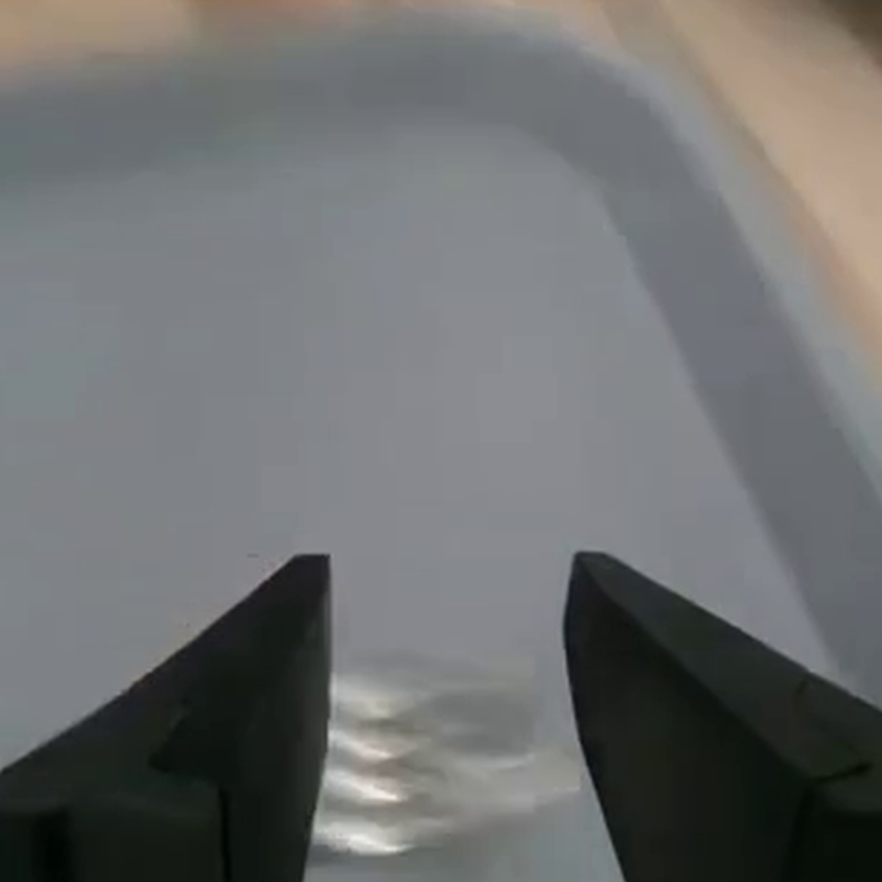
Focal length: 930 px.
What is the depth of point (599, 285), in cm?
22.7
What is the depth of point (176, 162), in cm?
25.5
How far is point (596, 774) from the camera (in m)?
0.09
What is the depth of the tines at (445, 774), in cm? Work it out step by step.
Physical size ≈ 3.2 cm
Edge pixels: (445, 659), (445, 846)
Apparent size = 846 - 659 = 187 px
Distance from the camera = focal length · physical size / apparent size = 930 · 3.2 / 187 = 15.9 cm
